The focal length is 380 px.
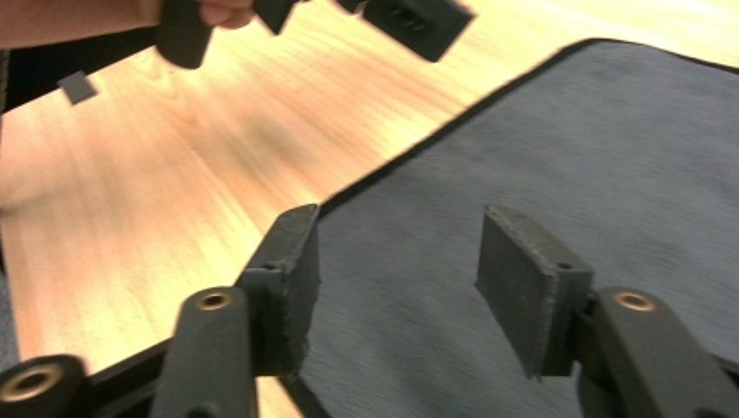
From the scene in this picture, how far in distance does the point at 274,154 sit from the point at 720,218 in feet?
0.744

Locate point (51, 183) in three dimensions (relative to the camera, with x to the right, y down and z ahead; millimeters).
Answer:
(-204, -16, 242)

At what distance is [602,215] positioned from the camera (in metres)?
0.176

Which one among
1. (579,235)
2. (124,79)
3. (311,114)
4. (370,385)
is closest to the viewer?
(370,385)

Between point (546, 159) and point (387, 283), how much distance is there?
10.9 centimetres

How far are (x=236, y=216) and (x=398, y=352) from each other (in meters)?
0.113

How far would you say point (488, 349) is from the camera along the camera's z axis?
148 millimetres

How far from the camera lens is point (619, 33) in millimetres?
260

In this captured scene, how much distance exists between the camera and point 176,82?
0.296 meters

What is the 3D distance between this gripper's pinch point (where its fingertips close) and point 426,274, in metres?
0.065

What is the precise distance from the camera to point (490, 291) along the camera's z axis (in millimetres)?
96

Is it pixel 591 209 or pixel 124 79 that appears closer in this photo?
pixel 591 209

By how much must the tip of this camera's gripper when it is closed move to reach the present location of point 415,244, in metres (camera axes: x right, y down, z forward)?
(0.013, 0.011, 0.068)

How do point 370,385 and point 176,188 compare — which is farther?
point 176,188

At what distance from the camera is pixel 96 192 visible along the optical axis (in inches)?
9.13

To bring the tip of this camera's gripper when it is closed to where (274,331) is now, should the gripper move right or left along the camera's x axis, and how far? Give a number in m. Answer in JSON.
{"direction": "left", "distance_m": 0.027}

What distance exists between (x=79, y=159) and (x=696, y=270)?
0.350m

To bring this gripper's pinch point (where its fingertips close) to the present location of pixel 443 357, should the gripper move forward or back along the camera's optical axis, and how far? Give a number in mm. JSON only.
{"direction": "forward", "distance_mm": 35}

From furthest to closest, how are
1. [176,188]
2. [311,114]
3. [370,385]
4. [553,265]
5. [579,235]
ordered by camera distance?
1. [311,114]
2. [176,188]
3. [579,235]
4. [370,385]
5. [553,265]

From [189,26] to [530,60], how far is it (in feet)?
0.690

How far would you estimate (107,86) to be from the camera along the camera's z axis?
307 millimetres

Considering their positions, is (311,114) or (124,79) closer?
(311,114)

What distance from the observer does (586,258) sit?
6.47 inches

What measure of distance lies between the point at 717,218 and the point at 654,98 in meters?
0.085

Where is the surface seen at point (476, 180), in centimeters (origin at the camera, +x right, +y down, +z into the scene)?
(5.7, -1.5, 19.9)

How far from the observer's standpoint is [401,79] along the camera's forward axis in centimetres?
26.0

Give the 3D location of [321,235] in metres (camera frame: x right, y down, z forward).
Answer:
(-0.024, 0.014, 0.191)
